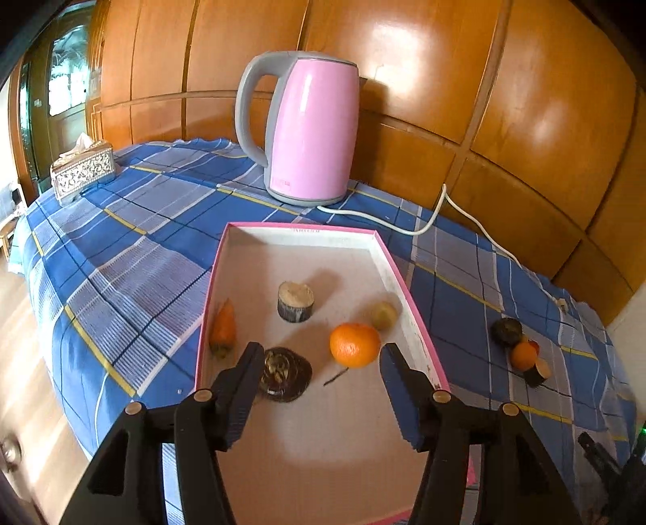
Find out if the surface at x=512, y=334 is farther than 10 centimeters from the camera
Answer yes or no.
yes
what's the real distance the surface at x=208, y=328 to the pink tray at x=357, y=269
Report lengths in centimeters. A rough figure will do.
18
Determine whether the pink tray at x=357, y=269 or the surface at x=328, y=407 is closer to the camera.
surface at x=328, y=407
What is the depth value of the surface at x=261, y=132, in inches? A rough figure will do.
20
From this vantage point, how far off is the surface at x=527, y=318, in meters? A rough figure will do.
0.31
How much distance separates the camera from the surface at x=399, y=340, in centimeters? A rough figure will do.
23
